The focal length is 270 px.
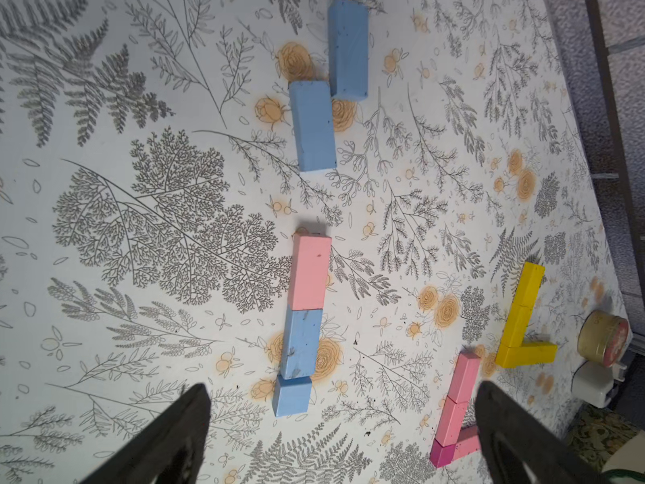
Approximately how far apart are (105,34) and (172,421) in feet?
0.652

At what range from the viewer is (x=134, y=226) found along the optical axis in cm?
18.8

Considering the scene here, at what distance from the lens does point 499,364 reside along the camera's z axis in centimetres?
39.0

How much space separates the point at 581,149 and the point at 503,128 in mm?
190

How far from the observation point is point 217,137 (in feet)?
0.648

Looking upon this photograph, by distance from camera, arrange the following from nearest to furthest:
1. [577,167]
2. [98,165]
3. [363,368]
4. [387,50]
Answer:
[98,165] < [387,50] < [363,368] < [577,167]

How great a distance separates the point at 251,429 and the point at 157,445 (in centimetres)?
20.8

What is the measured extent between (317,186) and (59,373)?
0.214 metres

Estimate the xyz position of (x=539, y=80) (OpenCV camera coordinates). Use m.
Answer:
(0.269, -0.187, 0.319)

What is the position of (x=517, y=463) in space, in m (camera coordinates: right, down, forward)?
(0.055, 0.059, 0.074)

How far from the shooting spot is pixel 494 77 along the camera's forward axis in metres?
0.289

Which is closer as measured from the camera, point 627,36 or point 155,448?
point 155,448

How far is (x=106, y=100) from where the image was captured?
17.0 centimetres

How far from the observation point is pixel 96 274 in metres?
0.185

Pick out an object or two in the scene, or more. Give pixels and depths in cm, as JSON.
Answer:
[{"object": "small blue cube", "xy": [292, 395], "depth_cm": 24.4}, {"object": "pink brick", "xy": [310, 272], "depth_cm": 22.9}, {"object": "blue brick", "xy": [302, 343], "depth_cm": 23.9}]

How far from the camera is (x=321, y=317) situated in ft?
0.795

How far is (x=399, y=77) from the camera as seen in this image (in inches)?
9.61

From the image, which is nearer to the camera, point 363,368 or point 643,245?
point 363,368
